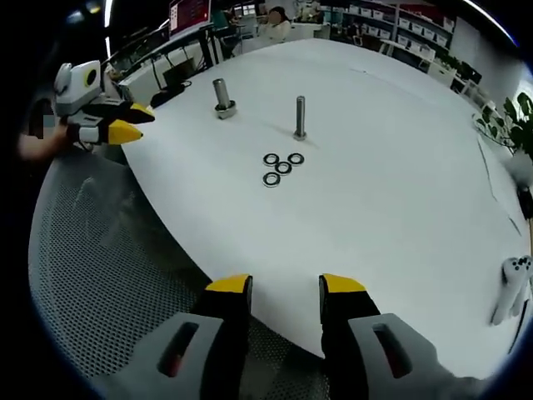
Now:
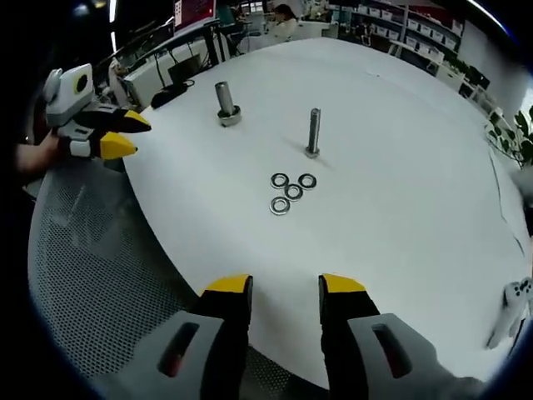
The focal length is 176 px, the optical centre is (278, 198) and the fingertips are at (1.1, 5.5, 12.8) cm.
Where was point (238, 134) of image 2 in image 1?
[233, 126]
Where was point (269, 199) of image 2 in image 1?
[261, 175]
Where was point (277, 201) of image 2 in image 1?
[268, 176]
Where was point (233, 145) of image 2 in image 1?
[228, 135]
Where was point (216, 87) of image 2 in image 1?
[213, 84]
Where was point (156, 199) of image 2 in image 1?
[157, 184]
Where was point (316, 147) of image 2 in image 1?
[303, 130]
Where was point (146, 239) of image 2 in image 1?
[149, 229]
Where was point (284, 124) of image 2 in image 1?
[275, 114]
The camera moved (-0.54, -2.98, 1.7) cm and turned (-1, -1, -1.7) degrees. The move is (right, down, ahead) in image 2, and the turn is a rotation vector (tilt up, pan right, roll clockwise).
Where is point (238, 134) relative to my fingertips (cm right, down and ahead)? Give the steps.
In image 1: (233, 126)
Lens distortion: too large to triangulate
Estimated depth ≈ 23.0 cm
Right of the camera ≈ -5.6 cm
Down from the camera ≈ -8.9 cm
Offset = (right, down, depth) - fingertips = (-5.6, -8.9, 23.0) - (1.1, 5.5, 12.8) = (-6.7, -14.4, 10.2) cm
Is that point where the fingertips would close? no
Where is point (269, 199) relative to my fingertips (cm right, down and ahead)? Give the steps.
In image 1: (261, 175)
Lens distortion: small
With the camera's turn undone = (261, 175) rotated by (1, 1, 1.7) degrees = (265, 171)
Parallax in y = 171 - 199 = -28 px
Pixels from centre = 171 - 198 = -27 px
Depth = (focal length * move down - pixels from centre * move ahead) / parallax = (176 * (-2.98) - (-27) * 1.7) / (-28) = (-524.48 - (-45.9)) / (-28) = -478.58 / (-28) = 17.1 cm
Right of the camera = (x - centre x) * depth / focal length = (269 - 278) * 17.1 / 176 = -0.9 cm
Down from the camera = (y - centre y) * depth / focal length = (199 - 198) * 17.1 / 176 = 0.1 cm
Offset = (right, down, depth) - fingertips = (-0.9, 0.1, 17.1) - (1.1, 5.5, 12.8) = (-2.0, -5.4, 4.3) cm
Is that point where the fingertips would close? no
